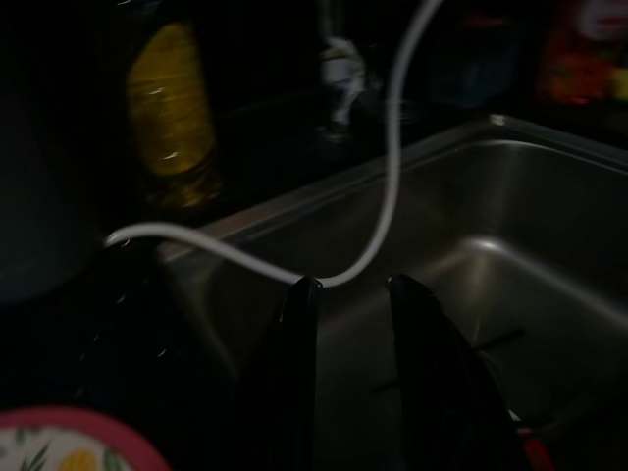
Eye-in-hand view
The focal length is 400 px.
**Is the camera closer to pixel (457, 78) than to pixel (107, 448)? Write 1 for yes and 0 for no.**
0

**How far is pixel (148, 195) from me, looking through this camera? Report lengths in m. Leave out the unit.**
0.390

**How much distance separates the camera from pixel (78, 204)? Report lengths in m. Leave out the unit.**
0.310

